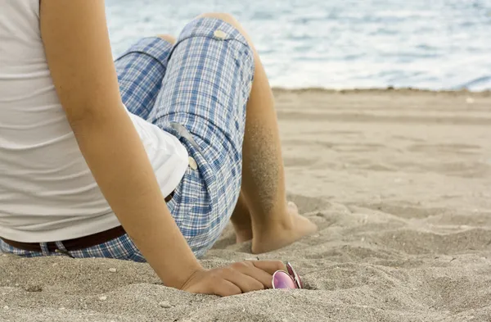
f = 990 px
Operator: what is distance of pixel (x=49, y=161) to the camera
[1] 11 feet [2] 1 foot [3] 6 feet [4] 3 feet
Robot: [3]
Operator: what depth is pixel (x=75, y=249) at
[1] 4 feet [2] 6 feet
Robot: [2]
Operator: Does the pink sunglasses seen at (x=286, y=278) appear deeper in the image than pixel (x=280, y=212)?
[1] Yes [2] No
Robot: [2]
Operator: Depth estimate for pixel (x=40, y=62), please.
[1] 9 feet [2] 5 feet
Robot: [2]
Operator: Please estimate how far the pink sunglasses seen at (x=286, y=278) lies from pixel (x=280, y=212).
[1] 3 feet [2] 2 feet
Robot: [2]
